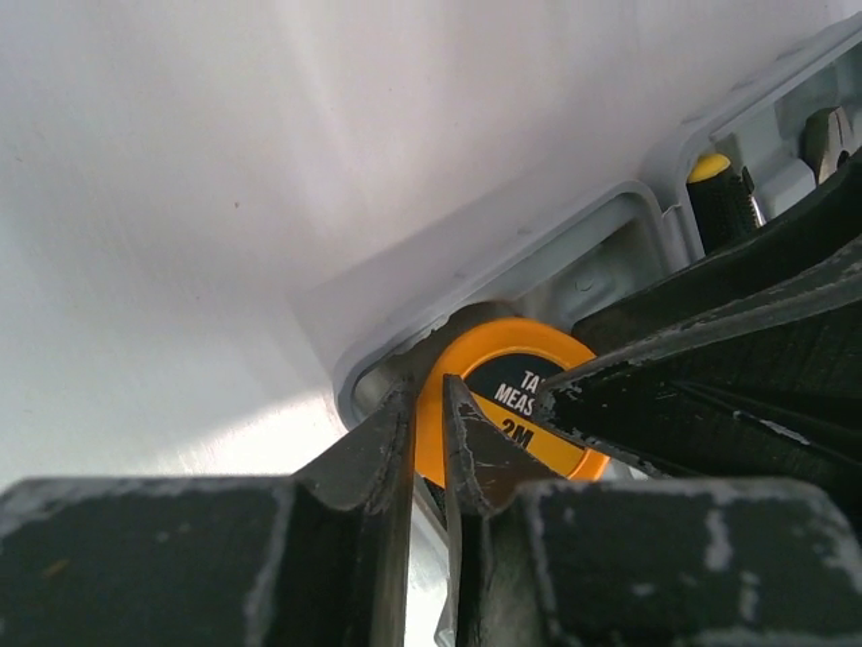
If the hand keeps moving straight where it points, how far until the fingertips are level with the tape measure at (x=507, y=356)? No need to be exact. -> approximately 1 centimetre
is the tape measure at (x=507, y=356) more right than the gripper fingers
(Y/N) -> Y
